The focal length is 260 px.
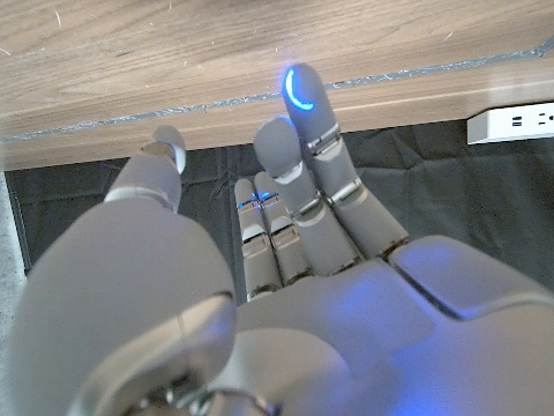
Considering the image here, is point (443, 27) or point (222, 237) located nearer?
point (443, 27)

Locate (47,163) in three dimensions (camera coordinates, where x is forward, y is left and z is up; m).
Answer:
(0.663, 0.606, 0.107)

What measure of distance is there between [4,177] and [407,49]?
116.4cm

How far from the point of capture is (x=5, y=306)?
0.801 meters

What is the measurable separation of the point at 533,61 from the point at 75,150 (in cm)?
74.9

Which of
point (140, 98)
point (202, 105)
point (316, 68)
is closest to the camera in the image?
point (316, 68)

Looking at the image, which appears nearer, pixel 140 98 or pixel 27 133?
pixel 140 98

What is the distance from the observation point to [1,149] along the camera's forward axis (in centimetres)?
48.9

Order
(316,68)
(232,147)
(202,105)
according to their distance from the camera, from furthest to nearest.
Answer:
1. (232,147)
2. (202,105)
3. (316,68)

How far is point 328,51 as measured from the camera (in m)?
0.222

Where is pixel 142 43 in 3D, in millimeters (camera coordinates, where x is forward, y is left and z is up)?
(190, 100, 112)

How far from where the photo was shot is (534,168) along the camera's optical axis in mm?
476

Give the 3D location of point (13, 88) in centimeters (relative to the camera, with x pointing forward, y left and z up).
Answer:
(24.5, 25.7, 10.7)

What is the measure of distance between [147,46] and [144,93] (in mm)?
94

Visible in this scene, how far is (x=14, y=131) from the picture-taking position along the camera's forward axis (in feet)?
1.241

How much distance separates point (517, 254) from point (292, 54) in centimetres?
54.7

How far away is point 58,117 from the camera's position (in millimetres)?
336

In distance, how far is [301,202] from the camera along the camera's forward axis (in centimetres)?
11.4

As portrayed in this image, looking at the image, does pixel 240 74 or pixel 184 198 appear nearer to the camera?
pixel 240 74

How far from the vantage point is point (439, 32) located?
8.22 inches

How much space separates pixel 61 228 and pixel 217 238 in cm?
55.0

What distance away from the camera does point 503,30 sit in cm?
21.2

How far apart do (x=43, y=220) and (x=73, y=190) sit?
0.172m
